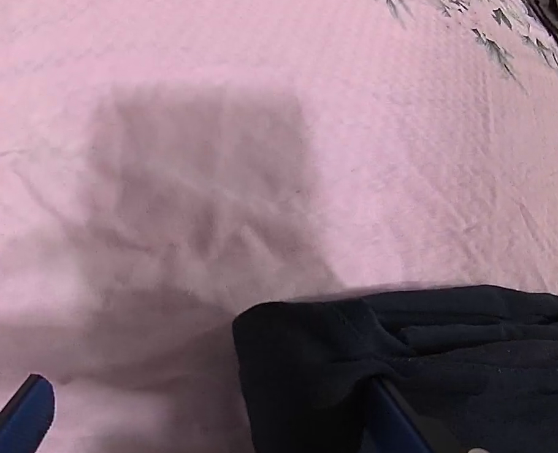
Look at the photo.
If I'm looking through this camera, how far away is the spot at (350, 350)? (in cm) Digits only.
13.0
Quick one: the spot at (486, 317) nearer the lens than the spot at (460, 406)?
no
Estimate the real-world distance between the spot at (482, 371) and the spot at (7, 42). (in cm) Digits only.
28.1
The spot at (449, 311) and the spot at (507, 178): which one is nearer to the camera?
spot at (449, 311)
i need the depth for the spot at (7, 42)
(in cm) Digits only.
14.2
